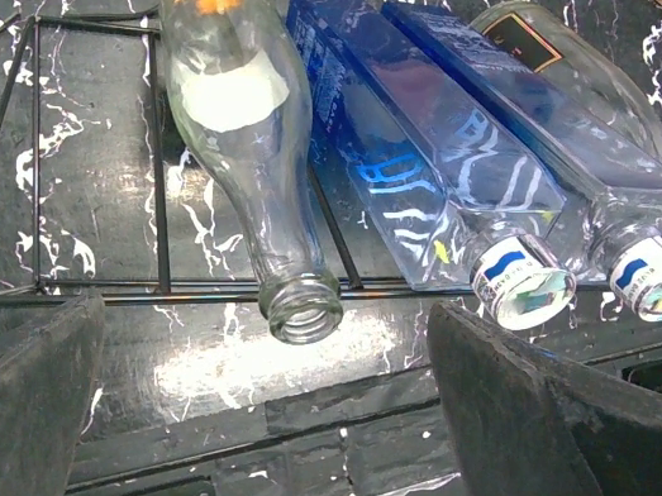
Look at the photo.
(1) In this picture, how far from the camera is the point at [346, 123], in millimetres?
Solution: 319
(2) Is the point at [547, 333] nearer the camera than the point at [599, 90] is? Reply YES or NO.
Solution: NO
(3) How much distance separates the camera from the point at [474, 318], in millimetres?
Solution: 126
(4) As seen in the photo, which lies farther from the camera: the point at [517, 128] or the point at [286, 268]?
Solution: point at [517, 128]
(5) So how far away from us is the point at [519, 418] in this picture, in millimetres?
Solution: 100
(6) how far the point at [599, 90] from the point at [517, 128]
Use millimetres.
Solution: 122
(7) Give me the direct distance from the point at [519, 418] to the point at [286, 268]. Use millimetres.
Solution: 125
